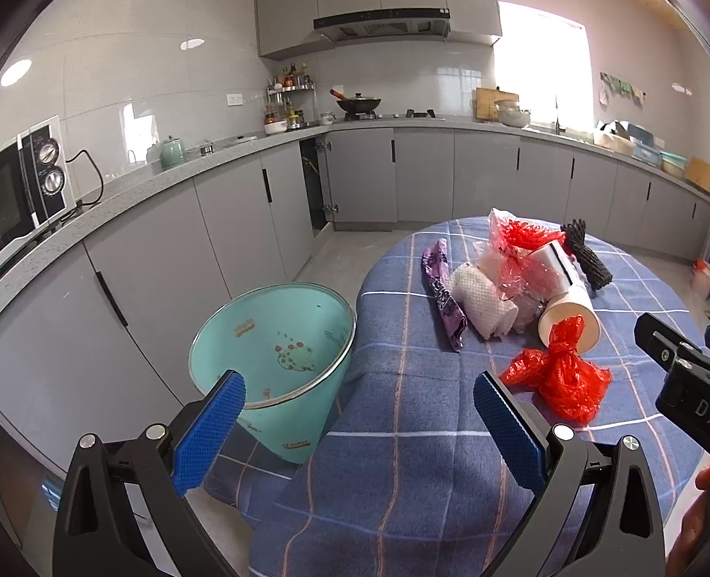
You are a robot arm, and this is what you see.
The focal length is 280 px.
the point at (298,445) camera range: 33.1 centimeters.
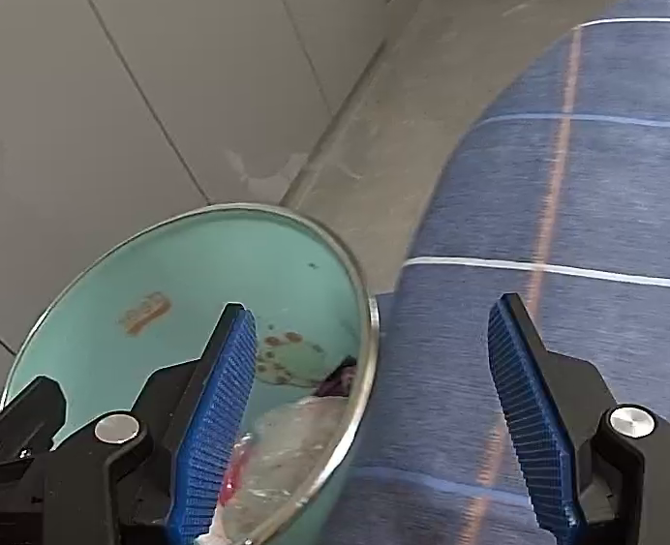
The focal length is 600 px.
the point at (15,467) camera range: 8.1 centimeters.
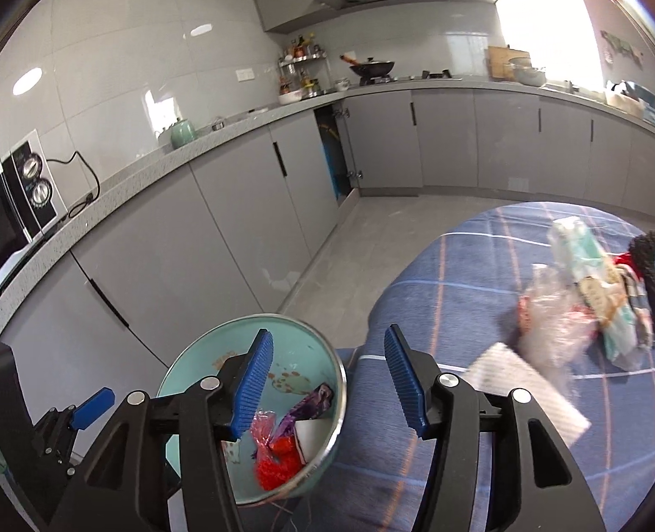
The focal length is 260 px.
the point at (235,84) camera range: 129.8 centimeters.
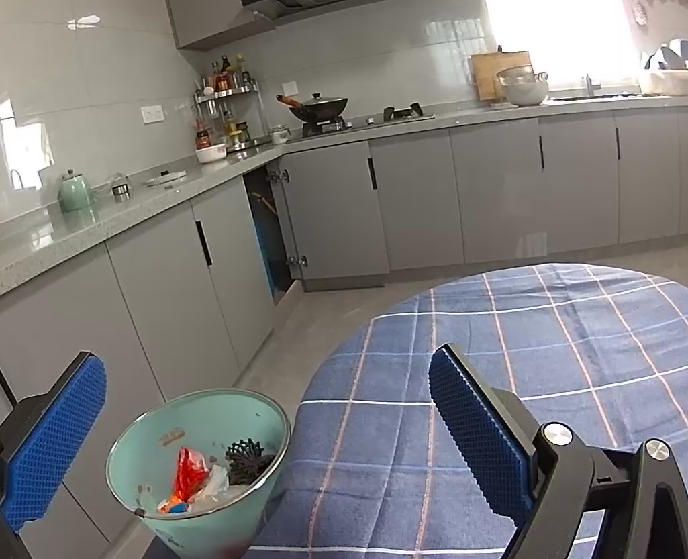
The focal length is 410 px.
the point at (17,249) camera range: 69.5 centimeters.
